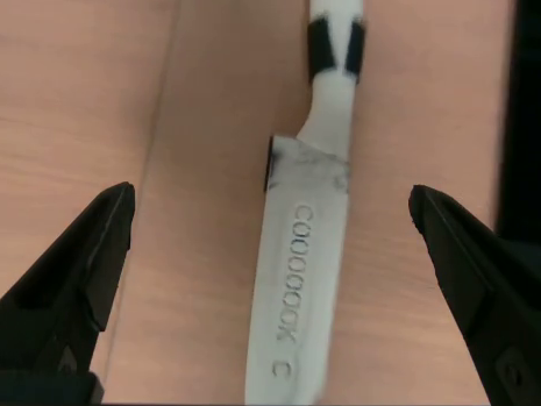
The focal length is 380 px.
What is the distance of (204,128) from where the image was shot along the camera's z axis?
23.4cm

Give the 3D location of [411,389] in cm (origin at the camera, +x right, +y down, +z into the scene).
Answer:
(8.4, 11.2, 23.1)

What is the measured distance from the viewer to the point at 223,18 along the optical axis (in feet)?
0.776

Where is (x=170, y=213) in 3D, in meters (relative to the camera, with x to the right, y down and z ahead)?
(-0.061, 0.006, 0.226)

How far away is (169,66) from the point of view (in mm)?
234

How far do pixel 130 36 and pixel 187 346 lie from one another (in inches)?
7.55

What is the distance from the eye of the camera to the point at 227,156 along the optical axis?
23.3 centimetres

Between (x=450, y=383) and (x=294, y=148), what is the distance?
0.557 feet

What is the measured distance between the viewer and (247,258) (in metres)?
0.227

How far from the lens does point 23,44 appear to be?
0.228 metres

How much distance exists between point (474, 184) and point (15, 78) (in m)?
0.294

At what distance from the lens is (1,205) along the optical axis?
0.703ft

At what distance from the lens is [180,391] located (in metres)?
0.213

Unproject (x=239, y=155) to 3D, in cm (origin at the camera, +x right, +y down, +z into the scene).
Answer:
(-2.0, -2.9, 23.4)

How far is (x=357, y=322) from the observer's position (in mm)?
230

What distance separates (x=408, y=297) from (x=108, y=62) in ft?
0.772

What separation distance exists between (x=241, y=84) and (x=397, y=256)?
144 mm

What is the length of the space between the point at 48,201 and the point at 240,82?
0.137m
